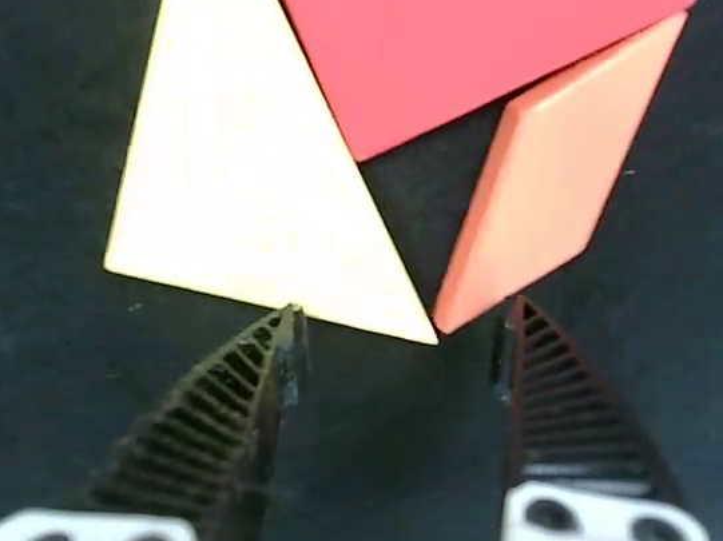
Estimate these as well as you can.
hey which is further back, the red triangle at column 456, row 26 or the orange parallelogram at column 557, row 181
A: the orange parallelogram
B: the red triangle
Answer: A
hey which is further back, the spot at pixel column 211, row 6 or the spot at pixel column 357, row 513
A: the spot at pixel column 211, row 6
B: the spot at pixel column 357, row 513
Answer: B
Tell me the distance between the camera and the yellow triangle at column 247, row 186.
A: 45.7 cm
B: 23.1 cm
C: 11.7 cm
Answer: C
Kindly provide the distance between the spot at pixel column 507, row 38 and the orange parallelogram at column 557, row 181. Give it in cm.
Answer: 3.3 cm
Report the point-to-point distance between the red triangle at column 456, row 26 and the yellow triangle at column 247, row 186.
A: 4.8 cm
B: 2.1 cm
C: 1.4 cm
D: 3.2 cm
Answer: A
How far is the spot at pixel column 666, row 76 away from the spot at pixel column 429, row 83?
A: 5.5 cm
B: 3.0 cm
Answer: A
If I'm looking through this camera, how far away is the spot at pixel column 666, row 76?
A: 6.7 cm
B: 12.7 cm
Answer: B
